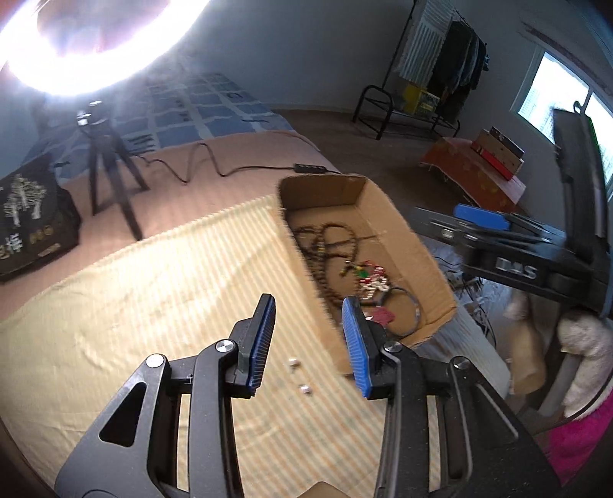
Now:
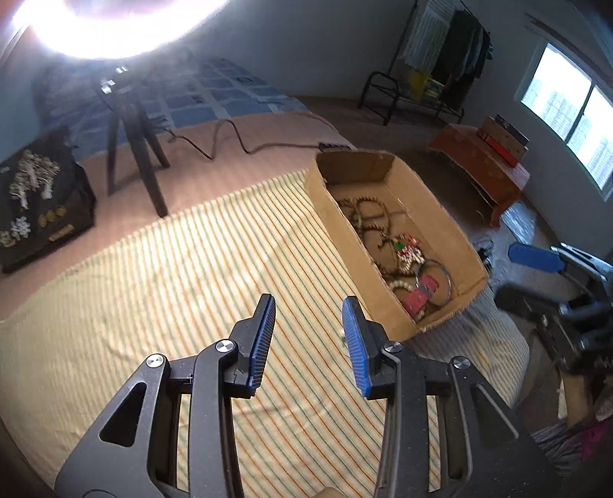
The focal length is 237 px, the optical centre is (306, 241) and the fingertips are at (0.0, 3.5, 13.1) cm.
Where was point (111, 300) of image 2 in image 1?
[89, 315]
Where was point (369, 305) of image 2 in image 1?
[322, 335]
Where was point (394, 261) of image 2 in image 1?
[355, 289]
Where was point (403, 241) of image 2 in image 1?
[368, 268]
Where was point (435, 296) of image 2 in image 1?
[394, 327]
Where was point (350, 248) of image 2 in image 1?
[302, 278]
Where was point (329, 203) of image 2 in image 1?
[284, 232]
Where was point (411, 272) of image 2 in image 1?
[372, 301]
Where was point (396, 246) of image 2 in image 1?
[360, 273]
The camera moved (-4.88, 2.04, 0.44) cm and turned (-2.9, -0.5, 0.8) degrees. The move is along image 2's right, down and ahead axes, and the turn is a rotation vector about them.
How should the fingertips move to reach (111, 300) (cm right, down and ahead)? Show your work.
Match in image 1: (89, 315)
Lens distortion: too large to triangulate
Depth by eye ≈ 18.5 cm
Right of the camera ≈ -21.1 cm
Down from the camera ≈ 6.3 cm
From the fingertips = (right, down, depth) − fingertips = (-21.1, 6.3, 18.5) − (0.0, 3.5, 13.1) = (-21.1, 2.8, 5.4) cm
If I closed now, would that point be between the fingertips? no
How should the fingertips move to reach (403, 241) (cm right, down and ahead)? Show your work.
Match in image 1: (368, 268)
Lens distortion: too large to triangulate
Depth by eye ≈ 31.6 cm
Right of the camera ≈ 13.7 cm
Down from the camera ≈ 0.0 cm
From the fingertips = (right, down, depth) − fingertips = (13.7, 0.0, 31.6) − (0.0, 3.5, 13.1) = (13.7, -3.5, 18.5) cm
If I closed now, would that point be between the fingertips? no
